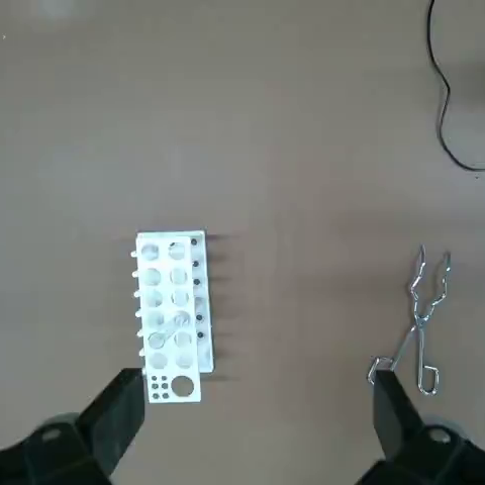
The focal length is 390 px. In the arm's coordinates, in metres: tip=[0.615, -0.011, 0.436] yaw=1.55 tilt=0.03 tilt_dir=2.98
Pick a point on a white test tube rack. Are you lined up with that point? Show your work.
White test tube rack: pixel (174, 316)
Going straight down, the gripper lands at: (280, 252)
Offset right in the picture ≈ -0.137 m
Offset up in the picture ≈ -0.072 m
Picture right, in the arm's axes = (cos(yaw), sin(yaw)) = (cos(1.55), sin(1.55)) = (0.021, 1.000)
Picture up, in the arm's axes = (-sin(yaw), cos(yaw)) = (-1.000, 0.021)
Move = offset right * picture right + offset up * picture up = -0.137 * (0.021, 1.000) + (-0.072) * (-1.000, 0.021) = (0.069, -0.139) m
Goal = tip + move = (0.615, -0.011) + (0.069, -0.139) = (0.684, -0.150) m
Length of the move = sqrt(0.069^2 + (-0.139)^2) = 0.155 m
Lined up (within 0.02 m)? 0.155 >= 0.02, so no
